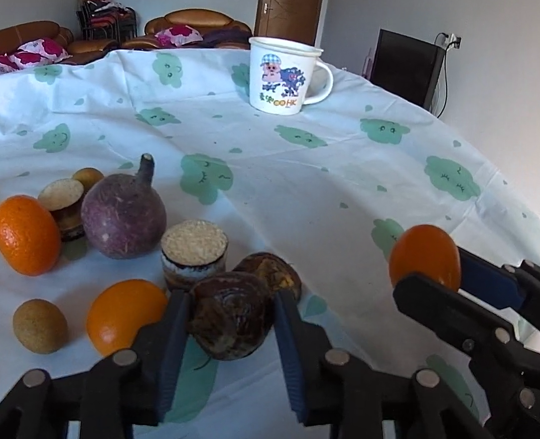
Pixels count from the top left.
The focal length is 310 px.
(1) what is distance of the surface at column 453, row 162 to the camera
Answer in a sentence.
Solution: It's roughly 301 millimeters from the lens.
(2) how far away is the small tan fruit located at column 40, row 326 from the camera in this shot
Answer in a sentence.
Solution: The depth is 101 millimeters.
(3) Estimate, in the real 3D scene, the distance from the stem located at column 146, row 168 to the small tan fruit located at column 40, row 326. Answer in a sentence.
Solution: It's about 96 millimeters.
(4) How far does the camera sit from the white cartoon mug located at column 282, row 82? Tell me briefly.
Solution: 368 millimeters.
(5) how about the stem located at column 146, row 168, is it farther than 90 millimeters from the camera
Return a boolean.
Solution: True
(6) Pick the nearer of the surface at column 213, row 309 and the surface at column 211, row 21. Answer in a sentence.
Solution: Pretty sure it's the surface at column 213, row 309.
